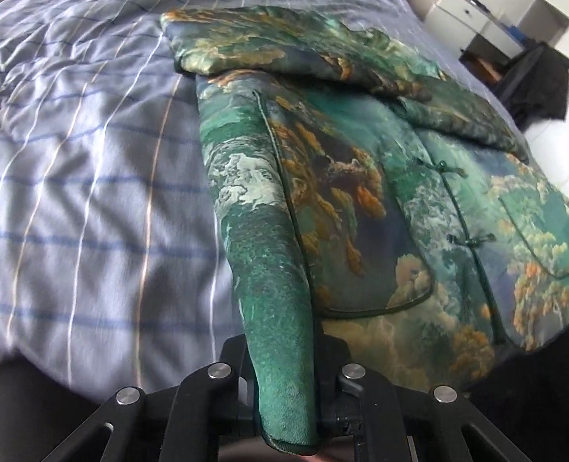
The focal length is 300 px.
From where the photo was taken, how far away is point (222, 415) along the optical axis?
0.065m

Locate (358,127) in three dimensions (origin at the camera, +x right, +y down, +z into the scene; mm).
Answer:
(63, -87, 236)

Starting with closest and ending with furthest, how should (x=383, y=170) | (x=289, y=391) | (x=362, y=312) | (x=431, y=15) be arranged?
(x=289, y=391), (x=362, y=312), (x=383, y=170), (x=431, y=15)

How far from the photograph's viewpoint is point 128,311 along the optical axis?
15.5 centimetres

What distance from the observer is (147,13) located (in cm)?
31.9

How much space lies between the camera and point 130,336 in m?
0.150

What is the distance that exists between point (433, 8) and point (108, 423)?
1939 mm

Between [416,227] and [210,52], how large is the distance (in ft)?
0.697

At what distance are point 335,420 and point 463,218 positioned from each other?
0.697 feet

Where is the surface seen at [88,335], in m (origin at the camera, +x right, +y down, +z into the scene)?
(-0.115, 0.061, 0.141)

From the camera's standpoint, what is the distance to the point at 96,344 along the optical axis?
141mm

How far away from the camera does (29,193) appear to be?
15.8 cm

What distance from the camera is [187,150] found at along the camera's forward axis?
0.218m

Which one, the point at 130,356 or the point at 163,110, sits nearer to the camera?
the point at 130,356

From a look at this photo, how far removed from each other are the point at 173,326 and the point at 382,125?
0.235m

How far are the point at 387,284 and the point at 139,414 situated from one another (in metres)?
0.138

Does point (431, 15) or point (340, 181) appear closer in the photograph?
point (340, 181)

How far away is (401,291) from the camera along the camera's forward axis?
0.160 metres

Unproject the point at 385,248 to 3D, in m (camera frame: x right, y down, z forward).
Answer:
(0.060, 0.010, 0.171)

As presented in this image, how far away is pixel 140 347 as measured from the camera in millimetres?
150

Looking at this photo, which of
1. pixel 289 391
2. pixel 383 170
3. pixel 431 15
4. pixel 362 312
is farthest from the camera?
pixel 431 15

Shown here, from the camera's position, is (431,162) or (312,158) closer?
(312,158)

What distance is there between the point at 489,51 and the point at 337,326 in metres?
2.297
